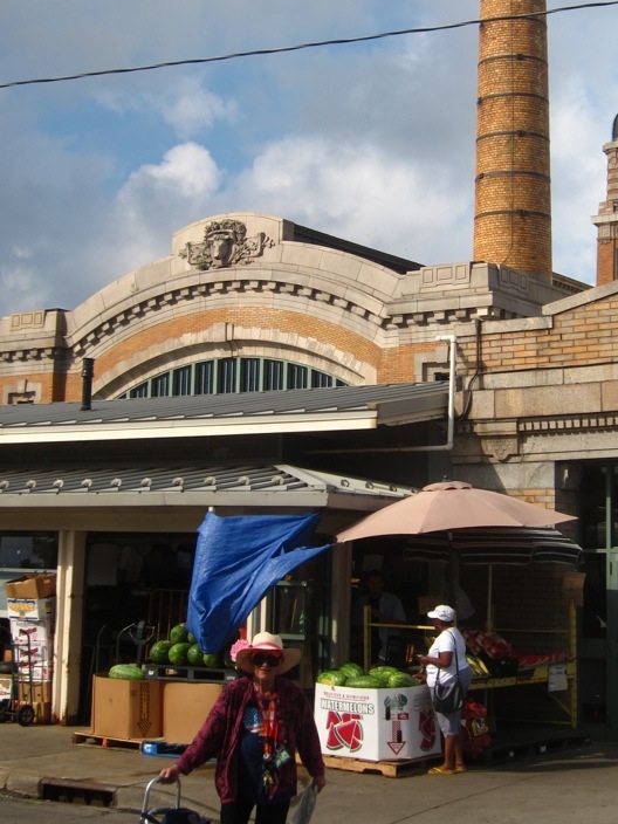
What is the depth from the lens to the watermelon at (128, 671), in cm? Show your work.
Edges: (108, 672), (143, 672)
Real span parallel to the image plane ~ 36.6 cm
Apparent span = 143 - 108 = 35 px
Focal length ~ 1410 px
Depth = focal length * real span / apparent span = 1410 * 36.6 / 35 = 1474.5 cm
